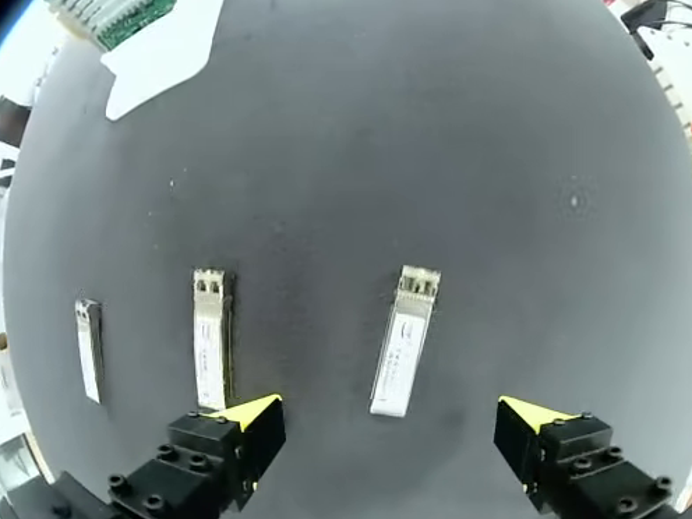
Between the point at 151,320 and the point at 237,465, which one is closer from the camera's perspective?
the point at 237,465

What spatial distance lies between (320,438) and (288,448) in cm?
1.6

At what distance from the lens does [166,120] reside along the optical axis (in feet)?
0.415

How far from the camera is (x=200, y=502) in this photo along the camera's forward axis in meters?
0.044

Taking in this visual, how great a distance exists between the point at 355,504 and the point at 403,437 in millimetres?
45

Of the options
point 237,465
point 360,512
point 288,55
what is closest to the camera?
point 237,465

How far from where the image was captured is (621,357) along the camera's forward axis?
9.8cm

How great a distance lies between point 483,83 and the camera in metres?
0.117

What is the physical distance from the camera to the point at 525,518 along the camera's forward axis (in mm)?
91

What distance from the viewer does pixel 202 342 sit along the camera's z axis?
0.105 m

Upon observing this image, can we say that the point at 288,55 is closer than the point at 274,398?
No

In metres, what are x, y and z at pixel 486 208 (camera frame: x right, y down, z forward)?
(0.057, -0.022, 0.111)

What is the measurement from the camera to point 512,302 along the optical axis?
0.106 m

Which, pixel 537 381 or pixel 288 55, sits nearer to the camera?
pixel 537 381

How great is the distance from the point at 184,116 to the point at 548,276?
194 mm

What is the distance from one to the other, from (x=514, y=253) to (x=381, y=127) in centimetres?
7.8

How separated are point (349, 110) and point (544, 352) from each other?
138mm

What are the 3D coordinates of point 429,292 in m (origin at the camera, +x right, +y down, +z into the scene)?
(0.030, 0.012, 0.102)

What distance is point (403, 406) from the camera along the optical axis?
101mm

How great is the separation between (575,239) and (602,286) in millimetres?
29

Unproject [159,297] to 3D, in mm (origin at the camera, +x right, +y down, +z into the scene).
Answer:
(-88, 15, 117)

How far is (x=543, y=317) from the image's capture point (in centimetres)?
10.5

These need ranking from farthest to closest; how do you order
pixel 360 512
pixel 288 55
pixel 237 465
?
pixel 288 55
pixel 360 512
pixel 237 465
